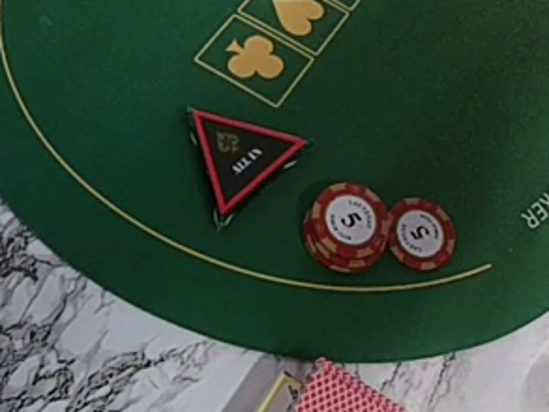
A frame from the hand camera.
nearer to lens (point <362, 309> / point <370, 21>): point <362, 309>
point <306, 117> depth (from camera) (cm): 35
range to point <74, 281> (cm): 30
3D dist point <370, 21> to point <306, 117> (cm): 9
est. distance point <362, 309> to point <300, 266> (cm): 4
straight-line distance point <362, 240> to point <36, 53> (cm): 21
point <300, 266> depth from viewpoint (cm): 32
